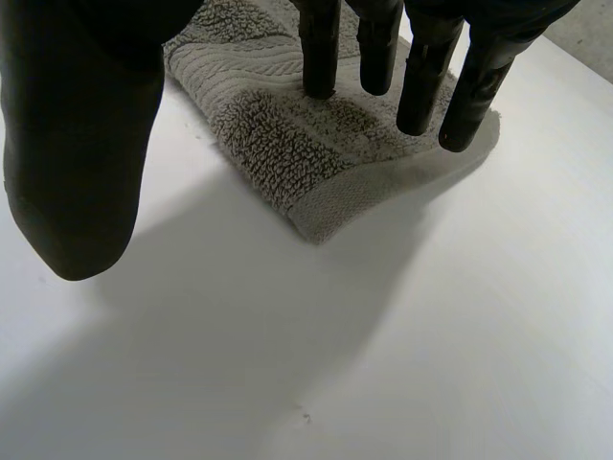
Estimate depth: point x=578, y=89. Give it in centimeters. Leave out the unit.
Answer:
45.7
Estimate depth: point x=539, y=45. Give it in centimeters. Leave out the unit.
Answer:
51.5
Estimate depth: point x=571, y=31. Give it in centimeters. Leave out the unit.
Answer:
52.8
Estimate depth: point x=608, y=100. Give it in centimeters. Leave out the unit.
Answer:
47.3
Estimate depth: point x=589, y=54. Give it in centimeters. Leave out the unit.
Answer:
52.9
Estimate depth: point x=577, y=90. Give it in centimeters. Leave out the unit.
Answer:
45.2
